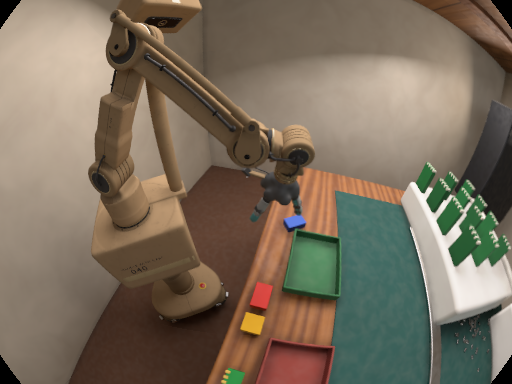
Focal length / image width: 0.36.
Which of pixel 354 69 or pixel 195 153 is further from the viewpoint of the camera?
pixel 195 153

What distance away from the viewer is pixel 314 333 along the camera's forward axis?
1.426 ft

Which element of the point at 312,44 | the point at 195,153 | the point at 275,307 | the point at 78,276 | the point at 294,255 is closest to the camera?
the point at 275,307

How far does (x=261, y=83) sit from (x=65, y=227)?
208.2 cm

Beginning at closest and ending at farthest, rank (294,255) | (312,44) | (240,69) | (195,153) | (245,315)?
1. (245,315)
2. (294,255)
3. (312,44)
4. (240,69)
5. (195,153)

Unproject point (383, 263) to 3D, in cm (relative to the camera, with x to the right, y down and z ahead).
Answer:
(54.4, 30.5, 60.6)

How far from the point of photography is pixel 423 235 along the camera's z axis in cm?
61.0

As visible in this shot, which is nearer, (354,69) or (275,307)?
(275,307)

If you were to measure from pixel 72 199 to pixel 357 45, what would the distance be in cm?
254.9

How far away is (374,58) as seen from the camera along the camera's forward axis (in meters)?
1.159

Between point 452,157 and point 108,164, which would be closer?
point 108,164

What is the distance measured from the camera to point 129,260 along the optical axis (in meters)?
0.486

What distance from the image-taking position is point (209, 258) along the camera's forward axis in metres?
1.440

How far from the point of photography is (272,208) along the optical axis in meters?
0.868

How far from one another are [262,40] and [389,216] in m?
1.858

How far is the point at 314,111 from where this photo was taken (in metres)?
1.719

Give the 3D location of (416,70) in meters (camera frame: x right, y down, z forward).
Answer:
(1.618, -1.225, 1.029)

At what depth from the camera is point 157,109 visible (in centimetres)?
43.3

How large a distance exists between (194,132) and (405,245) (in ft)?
7.039

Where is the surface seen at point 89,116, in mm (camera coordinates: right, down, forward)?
(-1001, -454, 705)

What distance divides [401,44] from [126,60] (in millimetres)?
2156

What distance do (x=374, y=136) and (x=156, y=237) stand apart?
2.120m

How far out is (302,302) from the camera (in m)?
0.523
